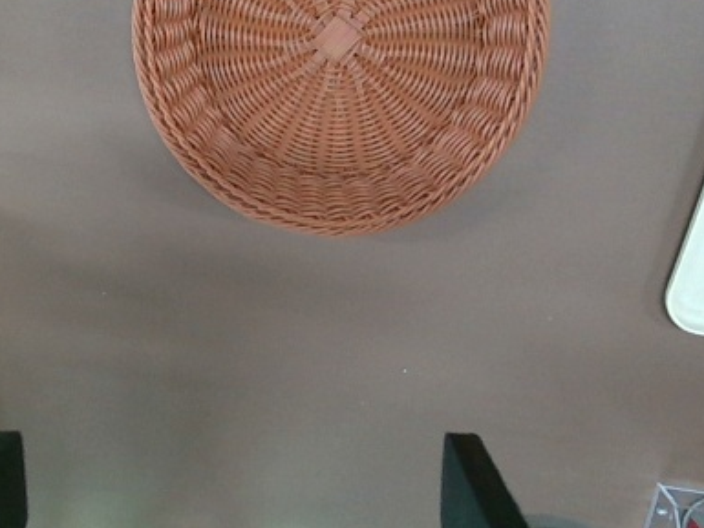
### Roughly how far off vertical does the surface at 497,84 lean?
33°.

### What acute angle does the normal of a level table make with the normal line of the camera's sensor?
21°.

